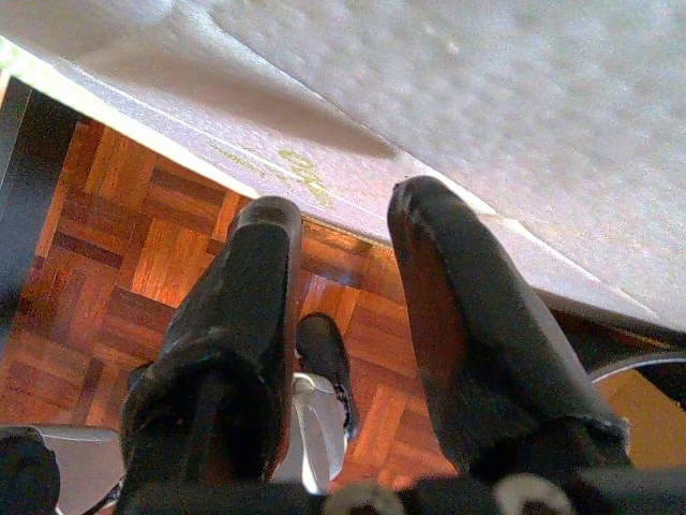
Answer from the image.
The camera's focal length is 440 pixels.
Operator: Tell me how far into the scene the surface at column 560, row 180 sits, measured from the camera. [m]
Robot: ~0.09 meters
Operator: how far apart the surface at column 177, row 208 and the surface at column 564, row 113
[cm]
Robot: ~71 centimeters
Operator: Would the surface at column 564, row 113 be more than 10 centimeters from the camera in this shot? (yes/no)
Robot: no
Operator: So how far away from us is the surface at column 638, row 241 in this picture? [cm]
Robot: ~11 centimeters
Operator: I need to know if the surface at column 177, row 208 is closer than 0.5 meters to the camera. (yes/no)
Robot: no
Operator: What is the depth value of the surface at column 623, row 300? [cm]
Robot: ~25 centimeters
